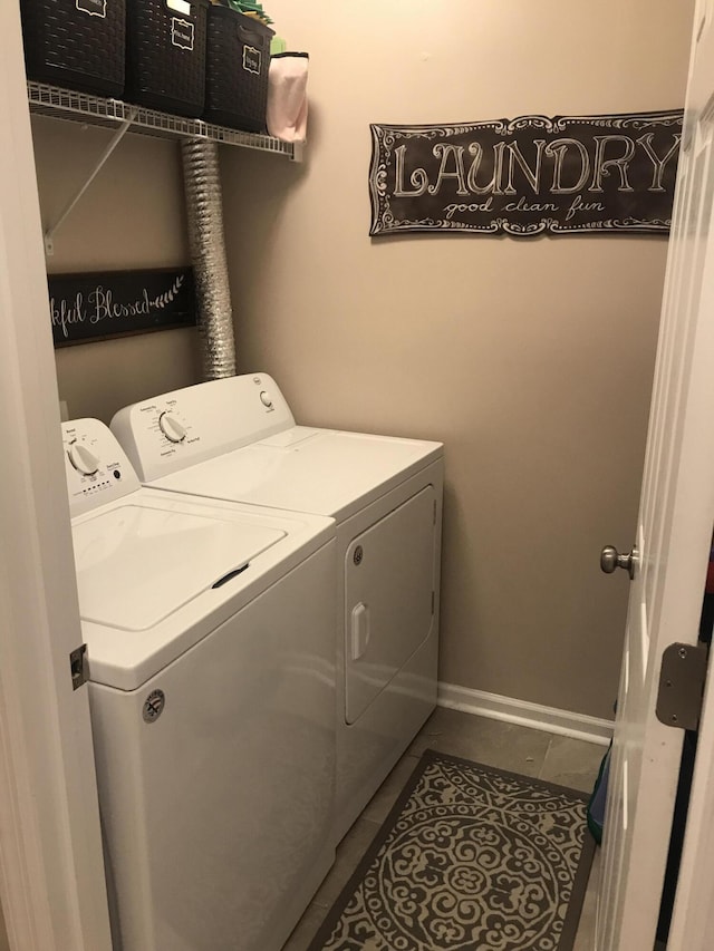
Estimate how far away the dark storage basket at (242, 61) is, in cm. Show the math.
Edges: (241, 13), (233, 129)
Real span ≈ 30.0 cm
Span in the image = √((241 - 233)² + (129 - 13)²) = 116 px
Focal length ≈ 790 px
Depth = focal length · real span / span in the image = 790 · 30.0 / 116 = 204.3 cm
